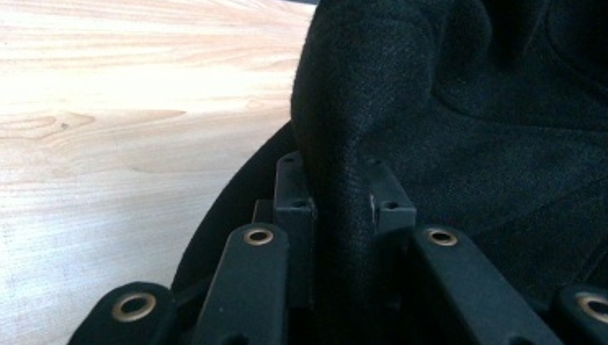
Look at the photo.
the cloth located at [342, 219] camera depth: 80 mm.
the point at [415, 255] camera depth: 72 mm.
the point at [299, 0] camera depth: 1787 mm.
